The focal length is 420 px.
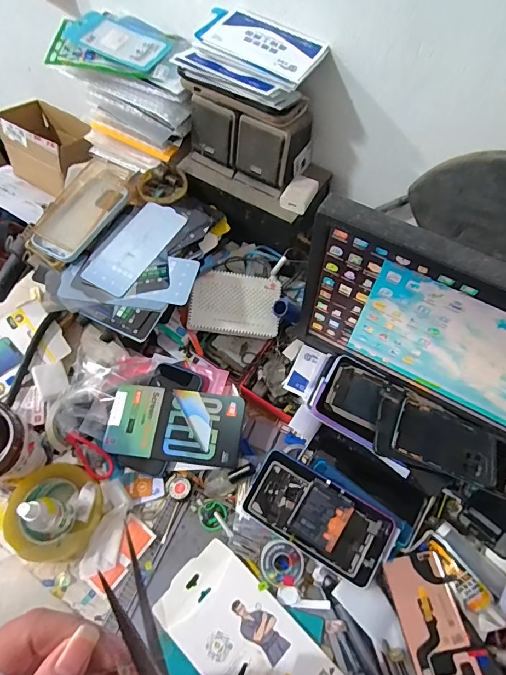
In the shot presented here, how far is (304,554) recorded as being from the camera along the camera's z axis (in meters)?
0.554

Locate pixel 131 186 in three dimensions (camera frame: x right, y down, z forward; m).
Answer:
(-0.196, -0.244, 0.686)

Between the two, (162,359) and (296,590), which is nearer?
(296,590)

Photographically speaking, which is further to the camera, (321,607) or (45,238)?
(45,238)

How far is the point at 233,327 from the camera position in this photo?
64.8cm

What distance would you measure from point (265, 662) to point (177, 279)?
494 millimetres

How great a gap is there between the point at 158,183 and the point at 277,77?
0.253m

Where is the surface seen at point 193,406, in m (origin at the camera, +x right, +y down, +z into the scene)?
(-0.087, 0.101, 0.619)

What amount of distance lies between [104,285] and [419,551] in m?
0.556

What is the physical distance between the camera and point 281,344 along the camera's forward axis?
67.5 cm

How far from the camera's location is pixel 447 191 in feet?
1.858

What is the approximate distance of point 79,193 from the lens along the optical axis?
662 mm

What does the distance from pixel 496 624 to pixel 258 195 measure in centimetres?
65.0

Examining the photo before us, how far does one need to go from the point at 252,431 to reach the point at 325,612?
0.250 metres

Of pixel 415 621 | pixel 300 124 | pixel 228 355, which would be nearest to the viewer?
pixel 415 621

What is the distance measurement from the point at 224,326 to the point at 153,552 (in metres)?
0.328

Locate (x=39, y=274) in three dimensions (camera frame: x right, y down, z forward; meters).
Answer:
(-0.309, -0.092, 0.614)

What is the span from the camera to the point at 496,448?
0.563m

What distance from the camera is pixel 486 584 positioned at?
0.531 metres

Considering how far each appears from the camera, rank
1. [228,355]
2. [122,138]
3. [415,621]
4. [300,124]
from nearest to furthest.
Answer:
1. [415,621]
2. [300,124]
3. [228,355]
4. [122,138]

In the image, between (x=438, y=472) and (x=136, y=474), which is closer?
(x=438, y=472)

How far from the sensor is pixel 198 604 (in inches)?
21.20

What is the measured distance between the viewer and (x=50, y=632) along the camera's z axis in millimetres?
213
